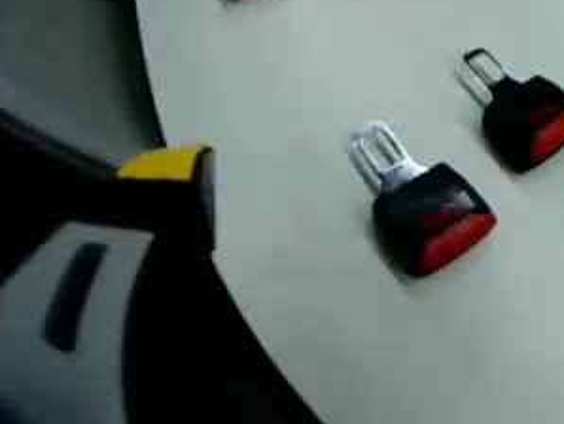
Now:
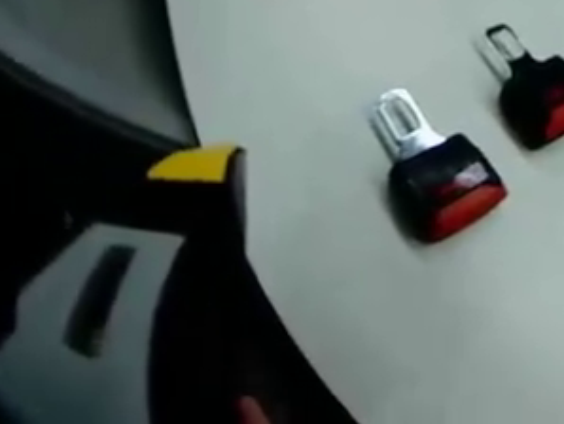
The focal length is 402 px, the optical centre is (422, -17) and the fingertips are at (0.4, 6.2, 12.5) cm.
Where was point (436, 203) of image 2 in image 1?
[423, 235]
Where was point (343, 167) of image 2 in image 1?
[326, 200]
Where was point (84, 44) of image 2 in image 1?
[57, 84]
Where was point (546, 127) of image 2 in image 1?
[531, 150]
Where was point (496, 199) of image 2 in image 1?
[485, 228]
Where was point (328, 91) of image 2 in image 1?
[308, 122]
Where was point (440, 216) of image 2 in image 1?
[427, 248]
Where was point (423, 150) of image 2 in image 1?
[406, 182]
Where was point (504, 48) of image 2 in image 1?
[483, 72]
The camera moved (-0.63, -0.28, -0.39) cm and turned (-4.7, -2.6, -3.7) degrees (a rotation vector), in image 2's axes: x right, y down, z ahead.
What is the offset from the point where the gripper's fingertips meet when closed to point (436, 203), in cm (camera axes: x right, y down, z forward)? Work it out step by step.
Same point in image 1: (423, 235)
Lens distortion: too large to triangulate
Estimated depth: about 17.1 cm
Right of the camera: about 0.7 cm
Down from the camera: about 10.5 cm
Offset = (right, down, depth) - fingertips = (0.7, 10.5, 17.1) - (0.4, 6.2, 12.5) = (0.3, 4.3, 4.6) cm
Would closing now pinch that exact spot? no
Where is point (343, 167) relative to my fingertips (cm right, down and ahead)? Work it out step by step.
Same point in image 1: (326, 200)
Lens distortion: too large to triangulate
Estimated depth: about 20.2 cm
Right of the camera: about -4.3 cm
Down from the camera: about 10.2 cm
Offset = (right, down, depth) - fingertips = (-4.3, 10.2, 20.2) - (0.4, 6.2, 12.5) = (-4.7, 4.0, 7.7) cm
Would closing now pinch that exact spot? no
